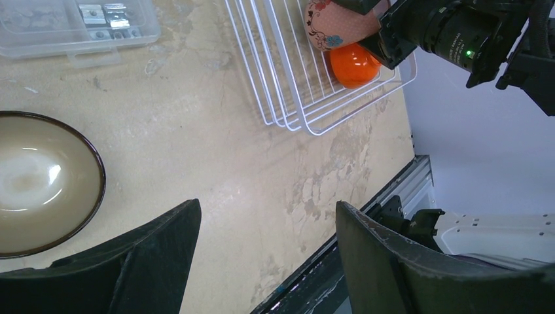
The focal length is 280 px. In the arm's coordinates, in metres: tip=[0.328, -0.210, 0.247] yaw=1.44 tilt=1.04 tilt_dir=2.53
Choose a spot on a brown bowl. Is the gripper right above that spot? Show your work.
Brown bowl: pixel (52, 173)
Going straight down, the gripper lands at: (149, 183)
Gap right in the image: about -0.089 m
Gap up in the image: about 0.011 m
Image right, in the arm's axes = (cos(yaw), sin(yaw)) = (cos(1.44), sin(1.44)) = (0.130, 0.991)
Image up, in the arm's axes = (-sin(yaw), cos(yaw)) = (-0.991, 0.130)
Move = gap right * image right + gap up * image up = -0.089 * (0.130, 0.991) + 0.011 * (-0.991, 0.130) = (-0.022, -0.087) m
Target = tip + move = (0.328, -0.210) + (-0.022, -0.087) = (0.306, -0.297) m
Length of the move = sqrt((-0.022)^2 + (-0.087)^2) = 0.090 m
Lined up (within 0.02 m)? 0.090 >= 0.02, so no
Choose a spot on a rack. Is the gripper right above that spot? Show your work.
Rack: pixel (317, 111)
Going straight down, the gripper lands at: (149, 183)
Gap right in the image: about 0.279 m
Gap up in the image: about 0.120 m
Image right, in the arm's axes = (cos(yaw), sin(yaw)) = (cos(1.44), sin(1.44)) = (0.130, 0.991)
Image up, in the arm's axes = (-sin(yaw), cos(yaw)) = (-0.991, 0.130)
Move = gap right * image right + gap up * image up = 0.279 * (0.130, 0.991) + 0.120 * (-0.991, 0.130) = (-0.083, 0.292) m
Target = tip + move = (0.328, -0.210) + (-0.083, 0.292) = (0.245, 0.082) m
Length of the move = sqrt((-0.083)^2 + 0.292^2) = 0.304 m
Lined up (within 0.02 m)? 0.304 >= 0.02, so no
